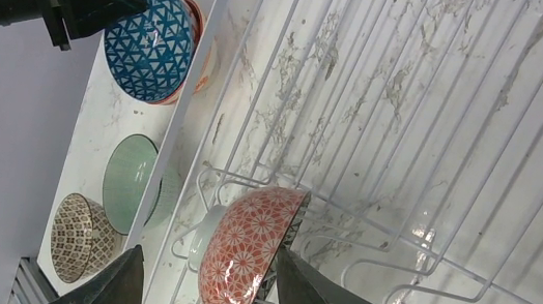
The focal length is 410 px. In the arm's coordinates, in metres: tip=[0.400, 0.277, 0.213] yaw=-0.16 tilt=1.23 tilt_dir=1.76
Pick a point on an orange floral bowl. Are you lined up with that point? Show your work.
Orange floral bowl: pixel (261, 222)
Spot straight below the gripper: (403, 273)
Gap right in the picture ≈ -0.039 m
Gap up in the picture ≈ 0.029 m
Picture right, in the arm's axes = (cos(yaw), sin(yaw)) = (cos(-0.16), sin(-0.16)) = (0.987, -0.159)
Picture up, in the arm's axes = (-sin(yaw), cos(yaw)) = (0.159, 0.987)
Move = gap right × picture right + gap up × picture up = -0.039 × (0.987, -0.159) + 0.029 × (0.159, 0.987) = (-0.034, 0.035) m
New position = tip + move = (0.400, 0.277) + (-0.034, 0.035) = (0.366, 0.312) m
Length of the move = √((-0.034)² + 0.035²) = 0.049 m
Lined up (within 0.02 m)? 0.049 ≥ 0.02, so no
